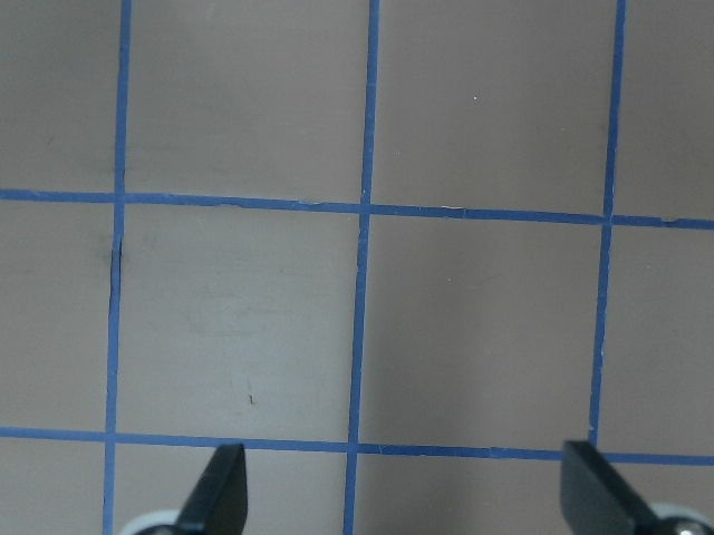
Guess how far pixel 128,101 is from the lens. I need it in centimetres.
50.0 centimeters.
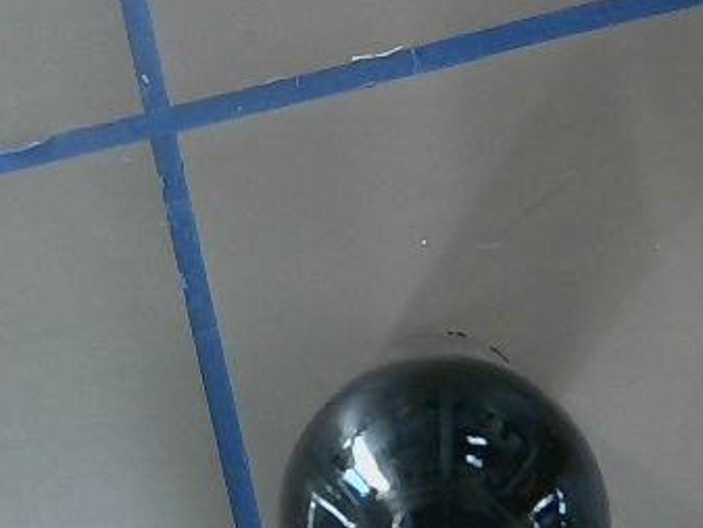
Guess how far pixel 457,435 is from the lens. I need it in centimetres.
19.5 centimeters.
